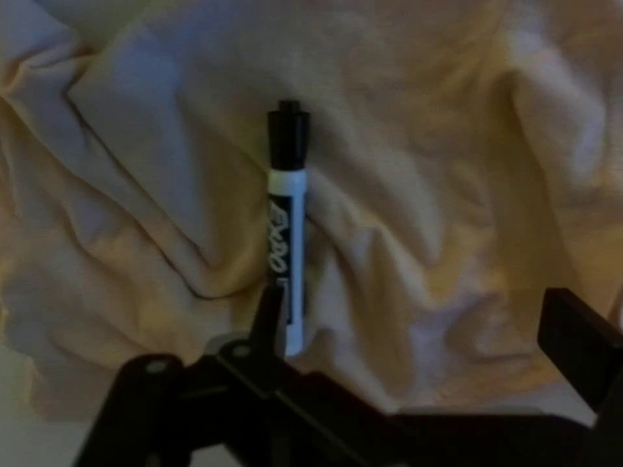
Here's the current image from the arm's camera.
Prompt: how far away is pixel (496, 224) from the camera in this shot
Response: 22.4 centimetres

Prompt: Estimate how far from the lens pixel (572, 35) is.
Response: 18.4 centimetres

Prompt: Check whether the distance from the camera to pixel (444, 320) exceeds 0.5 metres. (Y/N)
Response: N

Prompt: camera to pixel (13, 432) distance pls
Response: 36.3 centimetres

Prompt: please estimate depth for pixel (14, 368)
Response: 33.1 centimetres

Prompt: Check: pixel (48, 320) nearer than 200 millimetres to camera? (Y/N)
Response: N

